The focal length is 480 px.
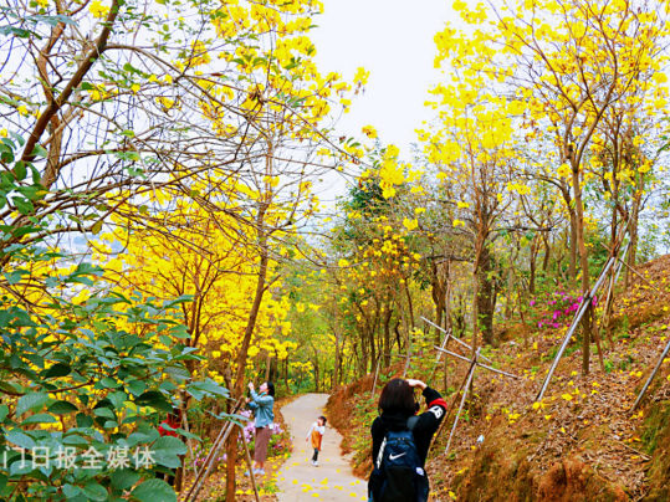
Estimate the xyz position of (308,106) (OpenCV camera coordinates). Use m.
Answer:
(-0.17, -0.97, 3.20)

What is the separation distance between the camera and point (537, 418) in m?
5.06

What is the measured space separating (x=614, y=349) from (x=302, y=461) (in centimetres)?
666

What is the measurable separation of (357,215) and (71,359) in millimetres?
2809

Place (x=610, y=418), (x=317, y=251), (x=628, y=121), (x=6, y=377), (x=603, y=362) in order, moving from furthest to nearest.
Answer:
(x=628, y=121) → (x=603, y=362) → (x=610, y=418) → (x=317, y=251) → (x=6, y=377)

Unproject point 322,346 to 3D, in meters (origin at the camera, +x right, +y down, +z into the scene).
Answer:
(-0.74, 5.65, 28.29)

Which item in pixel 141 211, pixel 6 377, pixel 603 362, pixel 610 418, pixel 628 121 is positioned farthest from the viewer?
pixel 628 121

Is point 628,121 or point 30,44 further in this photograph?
point 628,121

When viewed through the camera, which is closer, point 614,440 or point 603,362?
point 614,440

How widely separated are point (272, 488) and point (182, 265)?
3539mm

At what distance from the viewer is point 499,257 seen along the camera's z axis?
13520 mm

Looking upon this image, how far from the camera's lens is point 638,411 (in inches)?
161

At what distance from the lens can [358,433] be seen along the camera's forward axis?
11.7 metres

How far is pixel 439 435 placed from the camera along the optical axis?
23.1ft

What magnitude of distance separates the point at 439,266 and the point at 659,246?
31.5ft

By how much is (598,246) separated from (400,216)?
23.6 ft

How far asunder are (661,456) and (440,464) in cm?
351

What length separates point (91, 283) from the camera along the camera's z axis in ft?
5.56

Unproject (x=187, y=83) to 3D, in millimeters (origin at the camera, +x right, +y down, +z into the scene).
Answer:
(-895, -1012, 2891)

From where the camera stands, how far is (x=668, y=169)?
11.1 metres

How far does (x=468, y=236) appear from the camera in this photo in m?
9.76

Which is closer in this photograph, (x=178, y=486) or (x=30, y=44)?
(x=30, y=44)

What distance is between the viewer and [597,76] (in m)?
5.24
